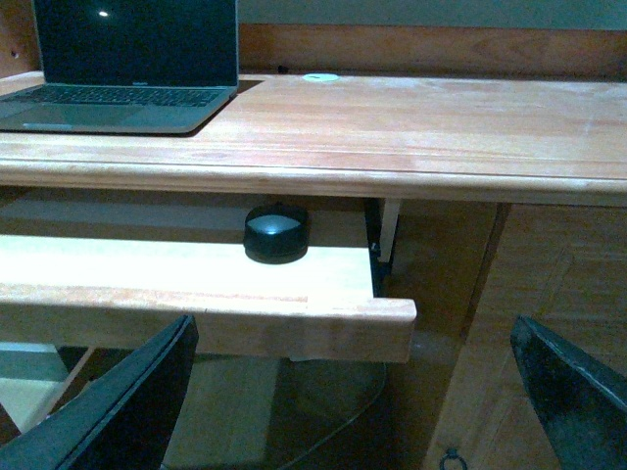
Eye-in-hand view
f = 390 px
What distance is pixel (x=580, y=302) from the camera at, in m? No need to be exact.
0.40 m
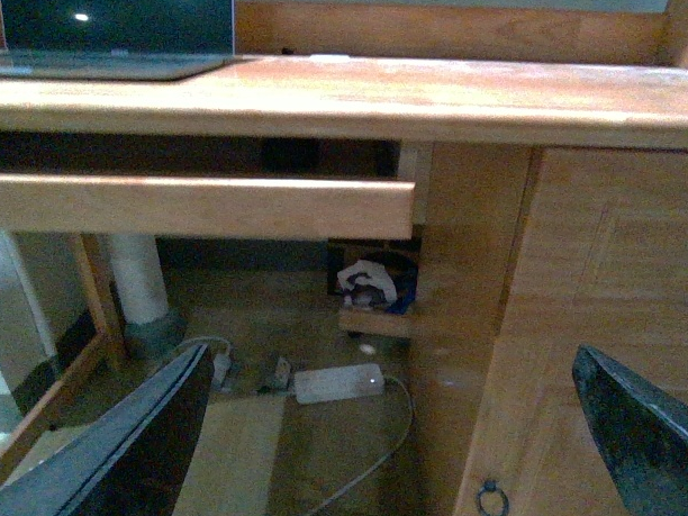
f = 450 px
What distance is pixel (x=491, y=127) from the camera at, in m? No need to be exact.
0.33 m
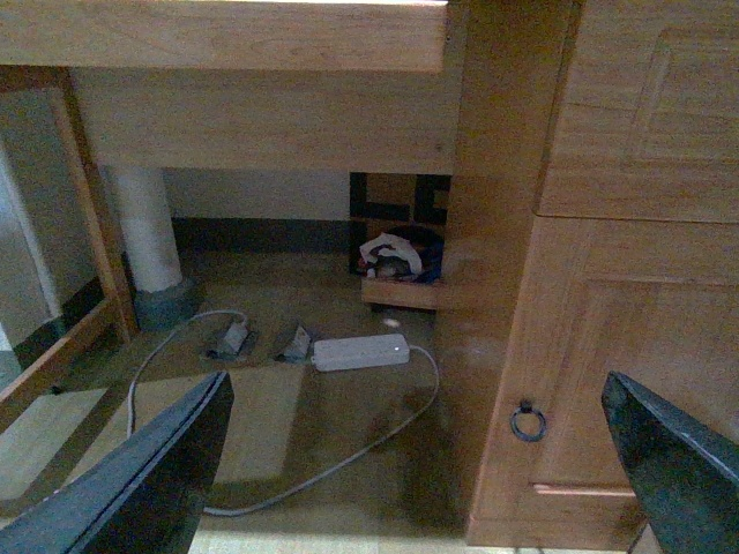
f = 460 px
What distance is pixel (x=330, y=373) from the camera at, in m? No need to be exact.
0.94 m
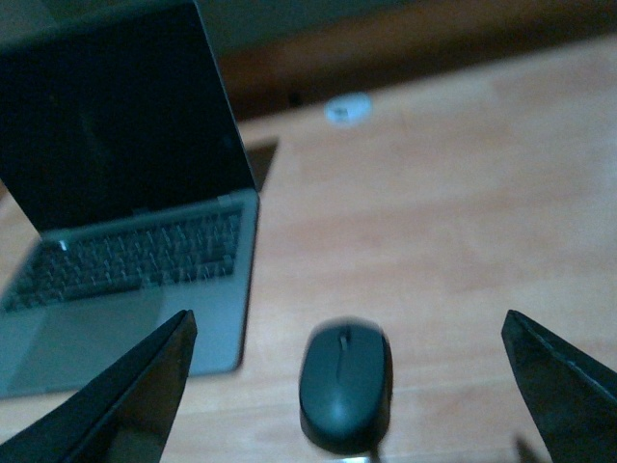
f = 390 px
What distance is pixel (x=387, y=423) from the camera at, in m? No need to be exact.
0.24 m
